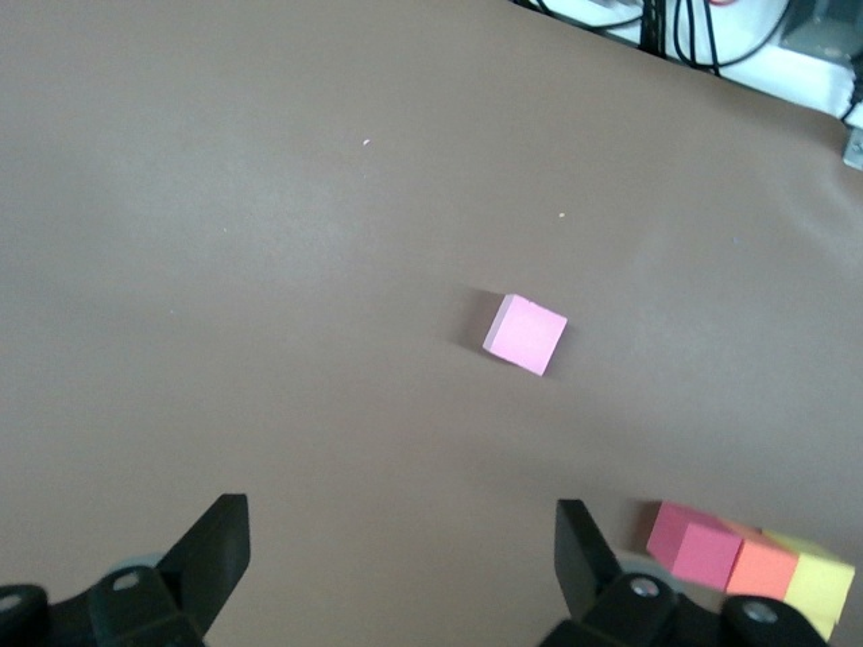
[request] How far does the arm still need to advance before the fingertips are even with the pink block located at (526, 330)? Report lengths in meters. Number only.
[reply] 0.360
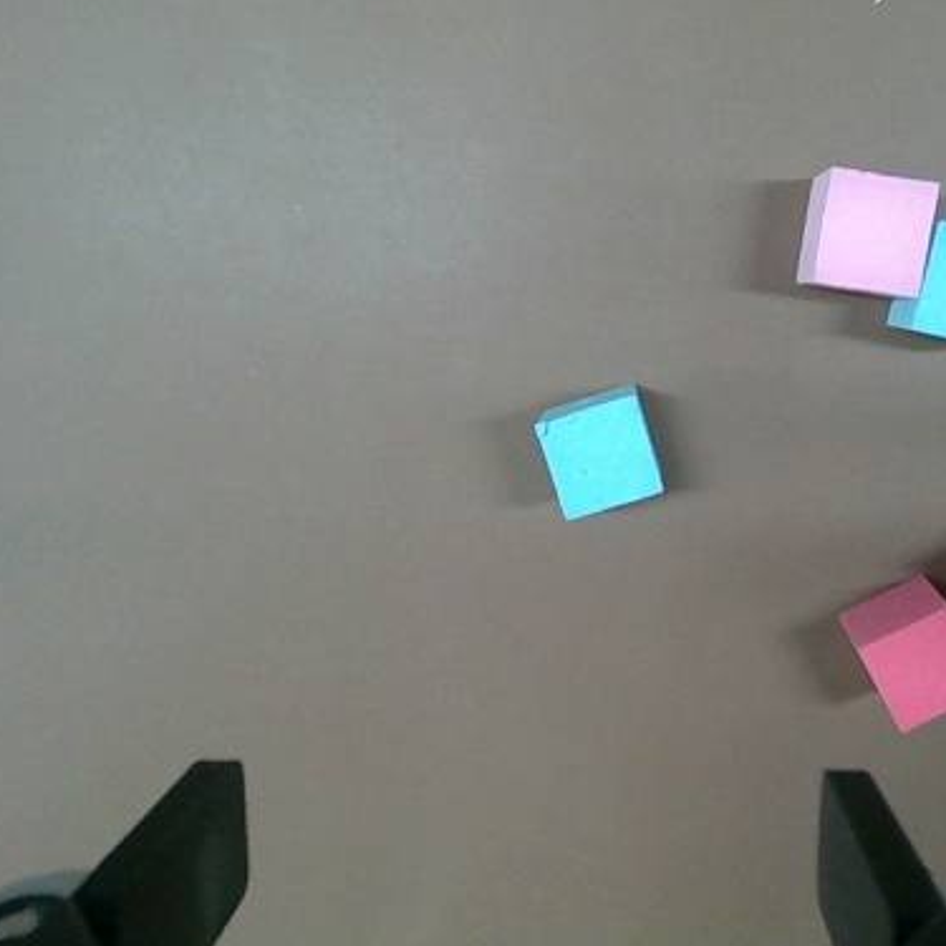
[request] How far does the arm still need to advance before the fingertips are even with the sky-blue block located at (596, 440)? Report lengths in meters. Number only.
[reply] 0.394
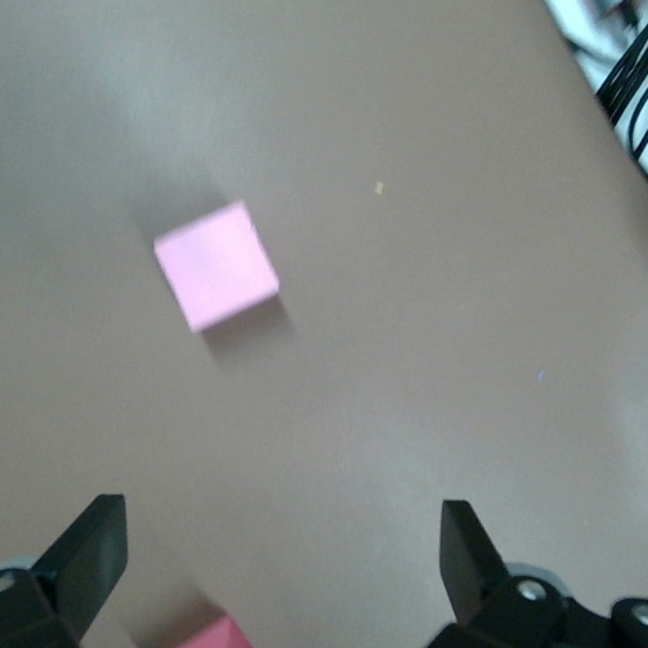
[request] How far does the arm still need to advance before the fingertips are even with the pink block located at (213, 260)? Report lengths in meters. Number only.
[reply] 0.184
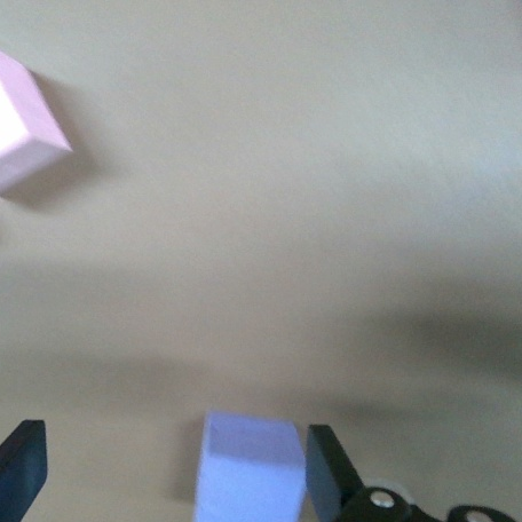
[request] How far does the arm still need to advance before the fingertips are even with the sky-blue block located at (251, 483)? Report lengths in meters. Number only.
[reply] 0.080
